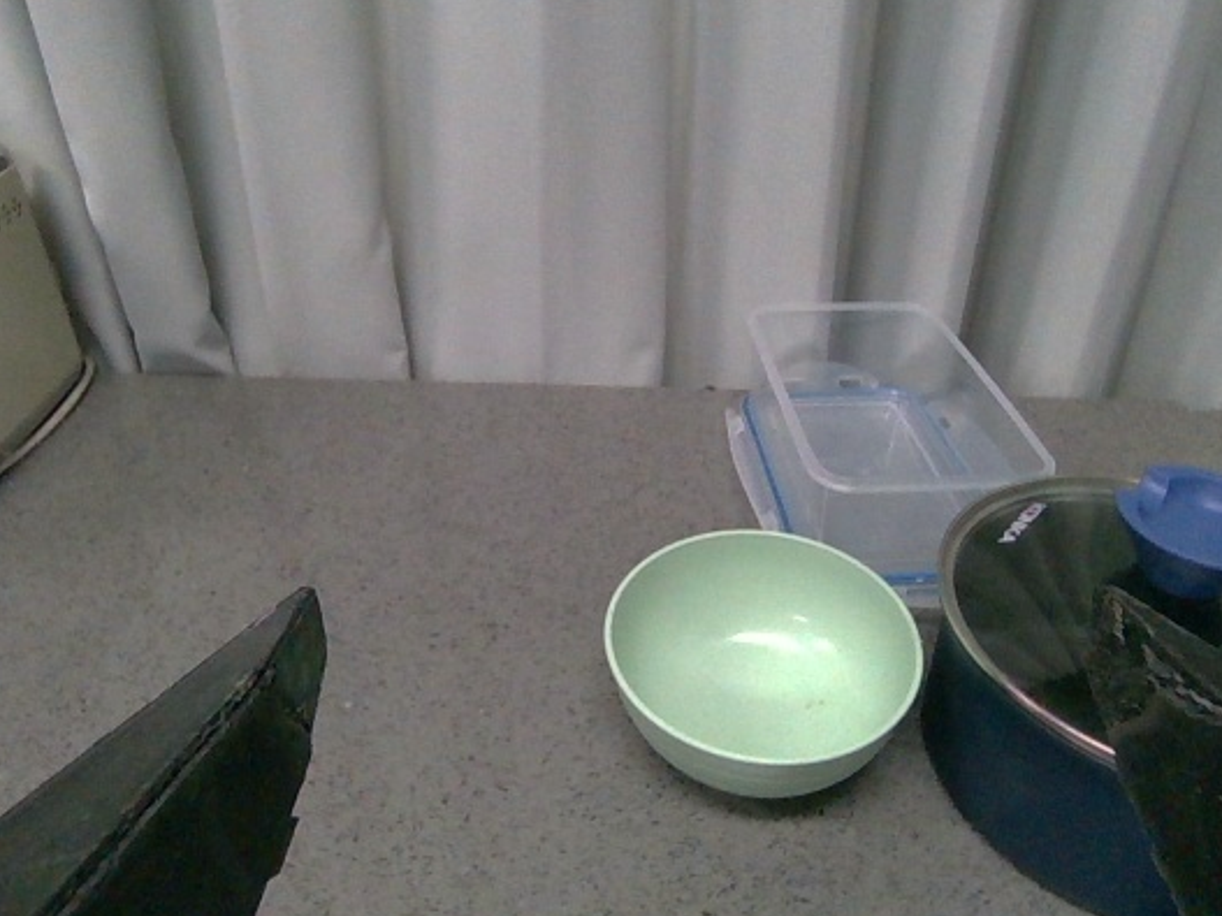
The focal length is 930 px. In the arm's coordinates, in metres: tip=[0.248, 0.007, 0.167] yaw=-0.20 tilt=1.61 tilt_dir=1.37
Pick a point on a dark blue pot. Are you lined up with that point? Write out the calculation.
Dark blue pot: at (1028, 787)
Spot straight below the gripper: below the image
Offset right in the image: about 0.138 m
Offset up in the image: about 0.155 m
Image right, in the arm's axes = (cos(yaw), sin(yaw)) = (cos(-0.20), sin(-0.20)) = (0.980, -0.199)
Image up, in the arm's axes = (-sin(yaw), cos(yaw)) = (0.199, 0.980)
Move = offset right * image right + offset up * image up = 0.138 * (0.980, -0.199) + 0.155 * (0.199, 0.980) = (0.166, 0.124) m
New position = tip + move = (0.248, 0.007) + (0.166, 0.124) = (0.414, 0.131) m
Distance to move = sqrt(0.166^2 + 0.124^2) = 0.207 m
Lined up (within 0.02 m)? 0.207 >= 0.02, so no
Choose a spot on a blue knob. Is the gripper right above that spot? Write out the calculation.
Blue knob: at (1211, 527)
Spot straight below the gripper: below the image
Offset right in the image: about 0.206 m
Offset up in the image: about 0.196 m
Image right, in the arm's axes = (cos(yaw), sin(yaw)) = (cos(-0.20), sin(-0.20)) = (0.980, -0.199)
Image up, in the arm's axes = (-sin(yaw), cos(yaw)) = (0.199, 0.980)
Move = offset right * image right + offset up * image up = 0.206 * (0.980, -0.199) + 0.196 * (0.199, 0.980) = (0.241, 0.151) m
New position = tip + move = (0.248, 0.007) + (0.241, 0.151) = (0.489, 0.158) m
Distance to move = sqrt(0.241^2 + 0.151^2) = 0.284 m
Lined up (within 0.02 m)? 0.284 >= 0.02, so no
